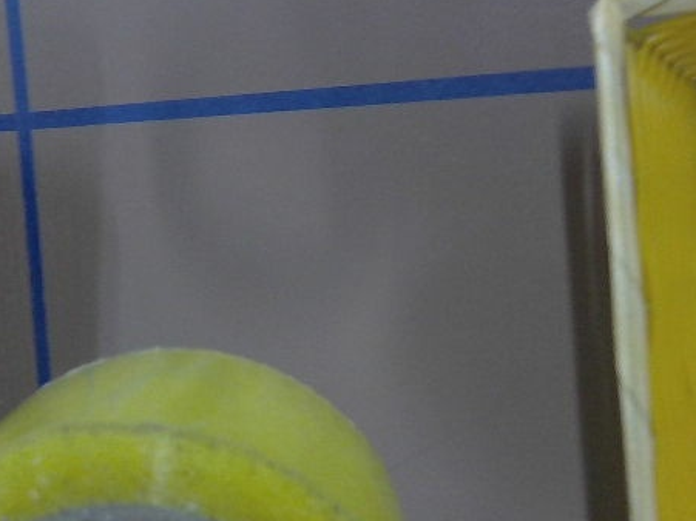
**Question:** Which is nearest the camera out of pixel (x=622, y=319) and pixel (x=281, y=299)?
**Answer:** pixel (x=622, y=319)

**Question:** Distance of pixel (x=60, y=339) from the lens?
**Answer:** about 47.4cm

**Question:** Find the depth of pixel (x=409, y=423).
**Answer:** about 37.6cm

